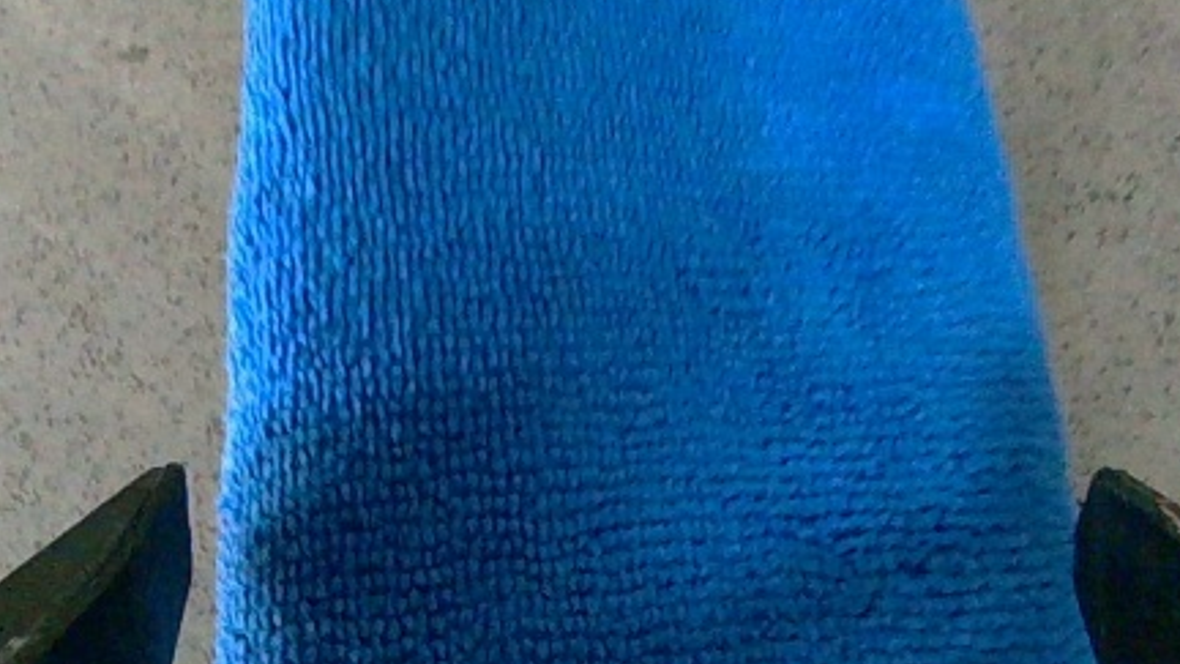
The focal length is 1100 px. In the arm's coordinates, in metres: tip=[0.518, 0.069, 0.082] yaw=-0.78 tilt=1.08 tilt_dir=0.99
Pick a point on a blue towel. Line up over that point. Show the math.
Blue towel: pixel (605, 241)
Spot straight below the gripper: (630, 531)
Error right in the image: about -0.001 m
Error up in the image: about 0.032 m
Image right, in the arm's axes = (cos(yaw), sin(yaw)) = (cos(-0.78), sin(-0.78)) = (0.711, -0.703)
Image up, in the arm's axes = (-sin(yaw), cos(yaw)) = (0.703, 0.711)
Move = error right * image right + error up * image up = -0.001 * (0.711, -0.703) + 0.032 * (0.703, 0.711) = (0.022, 0.023) m
Goal = tip + move = (0.518, 0.069) + (0.022, 0.023) = (0.540, 0.092) m
Length of the move = sqrt(0.022^2 + 0.023^2) = 0.032 m
Lined up to begin with (within 0.02 m)? 0.032 >= 0.02, so no
